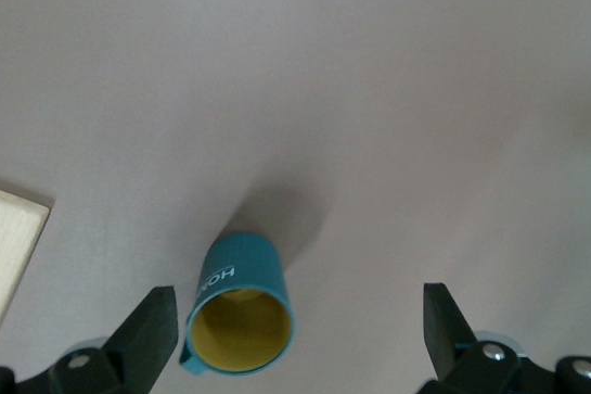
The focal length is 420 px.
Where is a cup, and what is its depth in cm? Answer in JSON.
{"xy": [239, 305], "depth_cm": 38.9}
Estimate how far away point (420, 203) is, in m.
0.429
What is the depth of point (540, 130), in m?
0.433
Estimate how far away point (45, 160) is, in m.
0.353
